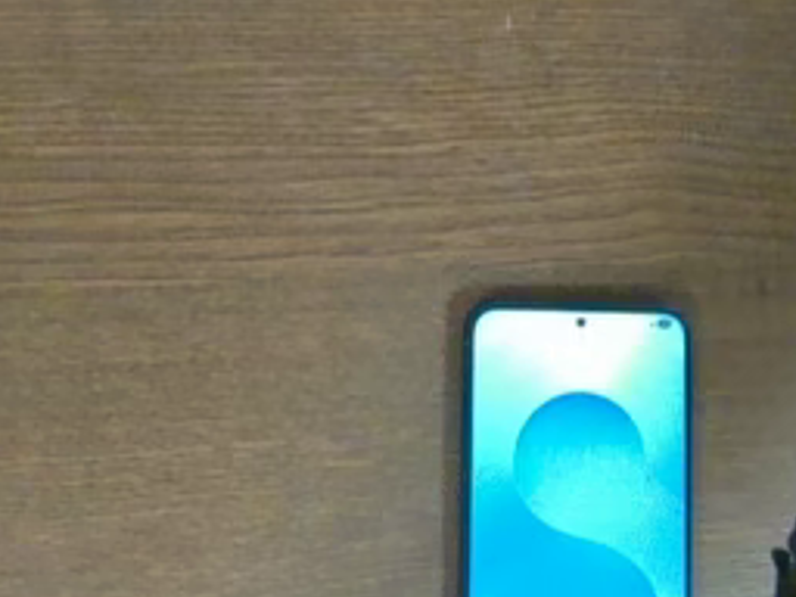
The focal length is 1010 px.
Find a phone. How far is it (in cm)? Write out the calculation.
Location: (576, 368)
Endpoints: (464, 534), (688, 534)
Apparent span = 688 − 464 = 224 px
True span ≈ 7.5 cm
Depth = focal length × true span ÷ apparent span = 1010 × 7.5 ÷ 224 = 33.8 cm
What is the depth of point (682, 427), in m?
0.332
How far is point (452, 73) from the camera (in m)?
0.346
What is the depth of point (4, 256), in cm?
32.0
